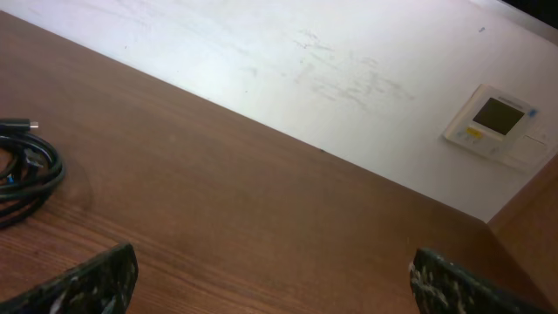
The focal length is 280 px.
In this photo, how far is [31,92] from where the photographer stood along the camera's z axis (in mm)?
393

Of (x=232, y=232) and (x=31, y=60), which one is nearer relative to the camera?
(x=232, y=232)

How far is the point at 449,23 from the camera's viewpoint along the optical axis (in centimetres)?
50.5

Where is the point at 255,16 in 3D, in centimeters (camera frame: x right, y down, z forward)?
(-3.9, -26.4, 53.2)

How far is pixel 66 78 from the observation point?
460 millimetres

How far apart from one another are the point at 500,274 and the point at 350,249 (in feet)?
1.08

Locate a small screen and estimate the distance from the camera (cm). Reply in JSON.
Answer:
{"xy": [497, 122], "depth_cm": 57.0}

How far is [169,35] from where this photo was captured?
1.857ft

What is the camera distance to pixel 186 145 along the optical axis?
44.0cm

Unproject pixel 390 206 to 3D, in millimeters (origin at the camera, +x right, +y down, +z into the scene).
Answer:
(221, 98, 549)

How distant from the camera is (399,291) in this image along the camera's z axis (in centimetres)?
36.1

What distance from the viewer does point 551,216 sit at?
57.2 cm

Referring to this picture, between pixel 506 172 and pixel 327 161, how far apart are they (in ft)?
1.34

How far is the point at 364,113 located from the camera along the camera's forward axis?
599 mm

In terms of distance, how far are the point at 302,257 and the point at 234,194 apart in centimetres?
12.4

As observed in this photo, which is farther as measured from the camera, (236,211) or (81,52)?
(81,52)

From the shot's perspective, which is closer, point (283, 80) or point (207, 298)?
point (207, 298)

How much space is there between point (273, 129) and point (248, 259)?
0.36 m
